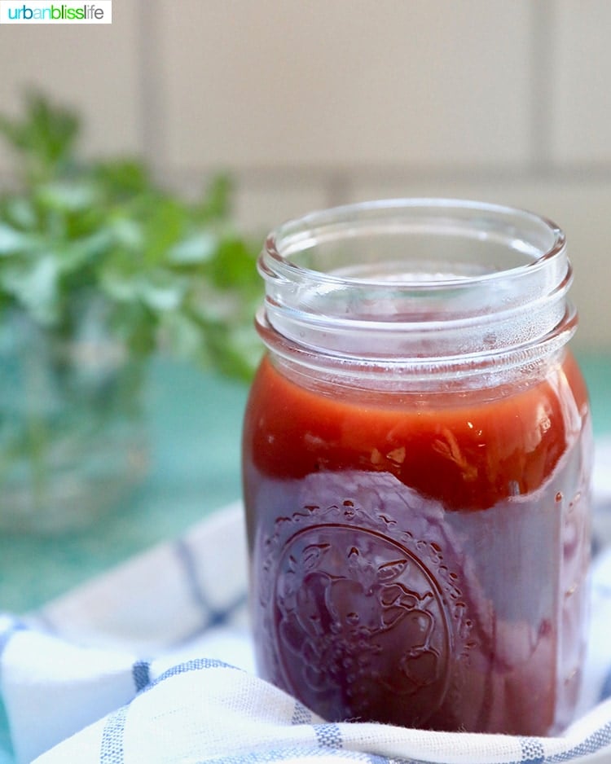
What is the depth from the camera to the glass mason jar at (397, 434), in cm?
43.7
